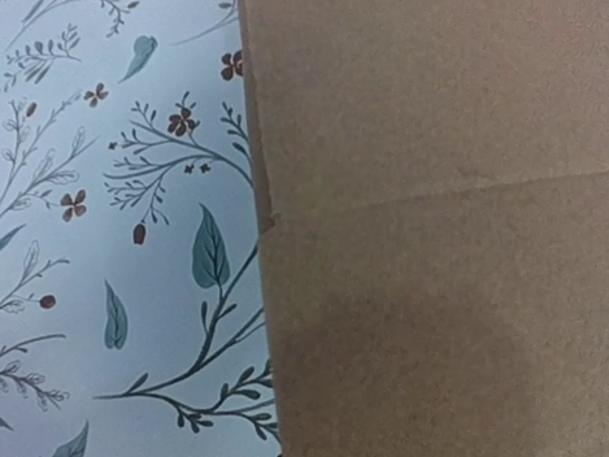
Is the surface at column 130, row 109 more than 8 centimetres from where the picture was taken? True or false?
true
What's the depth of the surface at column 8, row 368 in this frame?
about 15.2 centimetres
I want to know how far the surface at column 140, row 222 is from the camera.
about 16.7 centimetres
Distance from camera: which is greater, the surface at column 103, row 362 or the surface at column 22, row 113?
the surface at column 22, row 113
